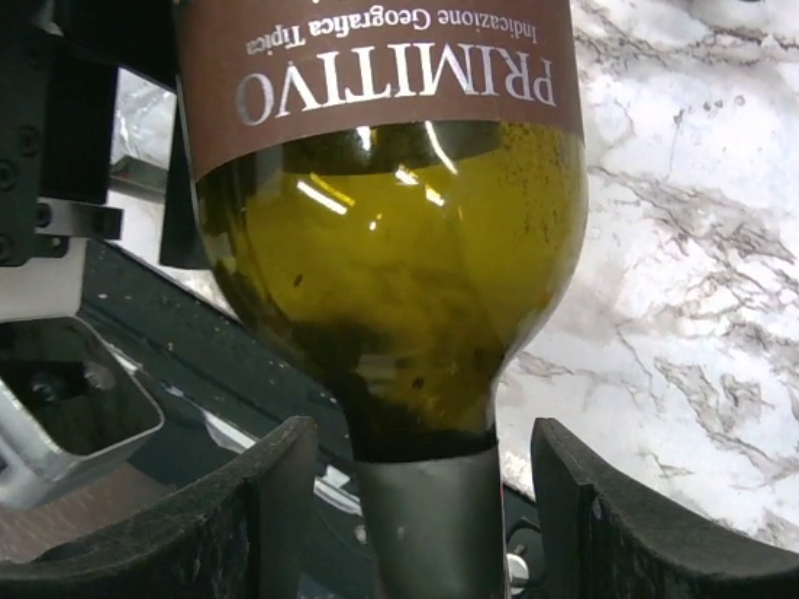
Is the brown label located left or right of the gripper in the camera view? left
Is the wine bottle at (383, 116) in line with the gripper's direction of pointing to within 1 inch? Answer yes or no. no
